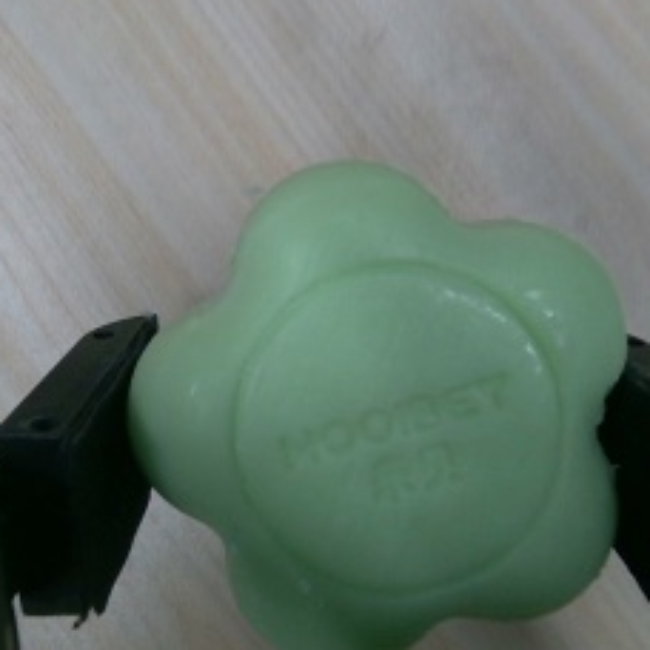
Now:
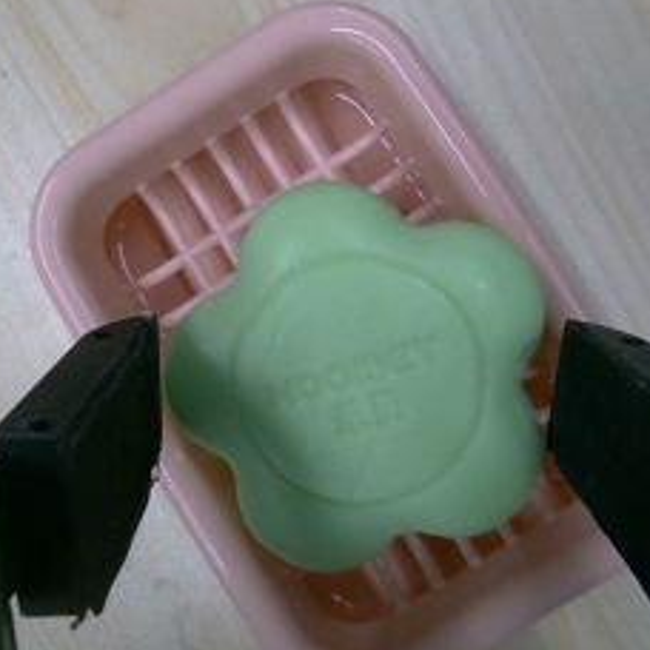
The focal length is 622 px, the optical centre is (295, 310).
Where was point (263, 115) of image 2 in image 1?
out of view
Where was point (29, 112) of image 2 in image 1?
out of view
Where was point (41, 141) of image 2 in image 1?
out of view
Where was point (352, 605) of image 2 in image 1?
out of view
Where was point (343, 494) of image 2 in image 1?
moved
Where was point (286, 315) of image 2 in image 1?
moved
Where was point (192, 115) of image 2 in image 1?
out of view
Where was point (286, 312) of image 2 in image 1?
moved
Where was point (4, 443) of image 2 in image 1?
on the gripper
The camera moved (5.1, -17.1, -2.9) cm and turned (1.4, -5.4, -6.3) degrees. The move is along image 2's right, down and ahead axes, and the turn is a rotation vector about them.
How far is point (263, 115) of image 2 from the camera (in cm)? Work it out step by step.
Match in image 1: out of view, so can't triangulate
Depth by eye ≈ 12.9 cm
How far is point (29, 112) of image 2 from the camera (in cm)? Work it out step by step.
Match in image 1: out of view, so can't triangulate
Depth by eye ≈ 15.5 cm
